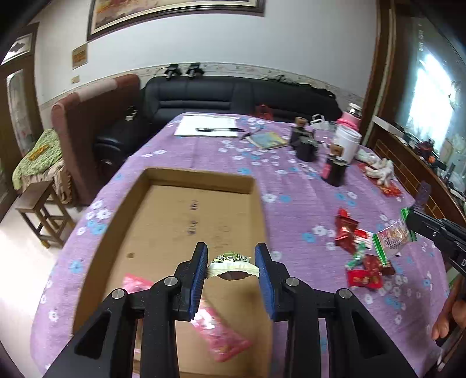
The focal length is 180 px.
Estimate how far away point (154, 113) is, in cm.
130.5
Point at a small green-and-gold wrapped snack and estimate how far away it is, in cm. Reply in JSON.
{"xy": [233, 266], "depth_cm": 10.3}
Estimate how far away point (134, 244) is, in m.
0.226
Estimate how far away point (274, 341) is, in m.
0.152
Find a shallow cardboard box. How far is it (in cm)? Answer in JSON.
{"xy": [201, 177], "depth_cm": 31.0}
